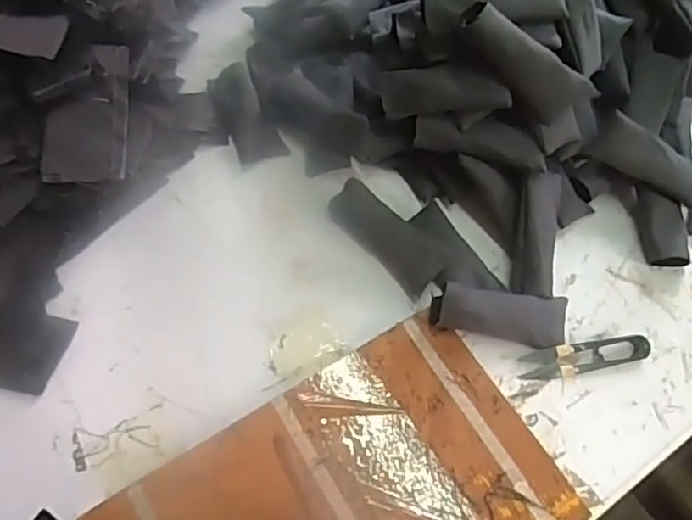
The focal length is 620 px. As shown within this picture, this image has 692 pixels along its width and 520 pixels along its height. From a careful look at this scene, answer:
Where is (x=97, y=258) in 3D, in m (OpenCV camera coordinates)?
(-0.192, -0.002, 0.495)

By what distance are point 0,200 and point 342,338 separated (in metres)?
0.261

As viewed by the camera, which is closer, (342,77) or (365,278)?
(365,278)

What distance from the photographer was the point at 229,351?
18.20 inches

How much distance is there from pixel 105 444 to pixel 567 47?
0.432 metres

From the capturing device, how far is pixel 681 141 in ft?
1.788

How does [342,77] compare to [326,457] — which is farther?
[342,77]

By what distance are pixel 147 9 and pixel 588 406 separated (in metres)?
0.466

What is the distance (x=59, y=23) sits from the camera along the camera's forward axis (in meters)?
0.457

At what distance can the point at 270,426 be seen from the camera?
423 mm

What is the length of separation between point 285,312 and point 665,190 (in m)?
0.328

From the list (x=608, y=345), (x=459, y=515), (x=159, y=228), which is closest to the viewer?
(x=459, y=515)

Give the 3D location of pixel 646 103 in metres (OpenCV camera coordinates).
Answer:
(0.255, -0.132, 0.505)

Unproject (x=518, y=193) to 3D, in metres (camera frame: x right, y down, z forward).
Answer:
(0.137, -0.053, 0.483)

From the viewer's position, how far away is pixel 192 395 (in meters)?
0.448

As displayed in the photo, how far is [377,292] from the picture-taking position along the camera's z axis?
1.603ft

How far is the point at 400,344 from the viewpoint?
0.453m

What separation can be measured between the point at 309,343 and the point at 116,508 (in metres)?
0.161

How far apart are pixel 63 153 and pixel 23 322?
0.405ft

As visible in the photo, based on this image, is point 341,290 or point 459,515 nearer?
point 459,515

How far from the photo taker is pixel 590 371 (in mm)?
457

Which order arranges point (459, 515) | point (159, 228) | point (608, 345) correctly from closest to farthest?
point (459, 515), point (608, 345), point (159, 228)

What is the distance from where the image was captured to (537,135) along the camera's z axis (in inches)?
18.49
